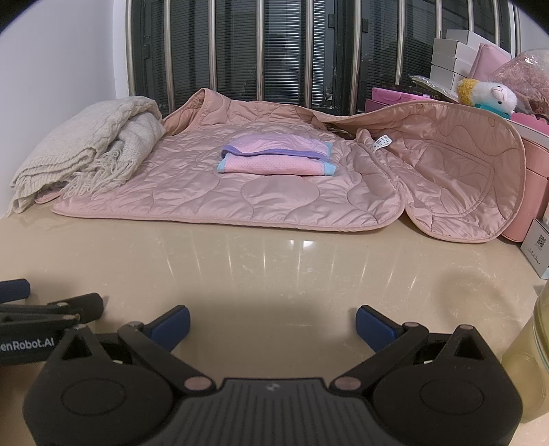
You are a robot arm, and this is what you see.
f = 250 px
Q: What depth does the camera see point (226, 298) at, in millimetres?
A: about 168 mm
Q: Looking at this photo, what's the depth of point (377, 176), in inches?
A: about 10.9 in
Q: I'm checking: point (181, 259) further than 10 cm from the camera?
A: yes
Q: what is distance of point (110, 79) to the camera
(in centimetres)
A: about 59.5 cm
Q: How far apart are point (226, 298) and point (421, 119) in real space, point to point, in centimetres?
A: about 44.3 cm
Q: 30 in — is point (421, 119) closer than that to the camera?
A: yes
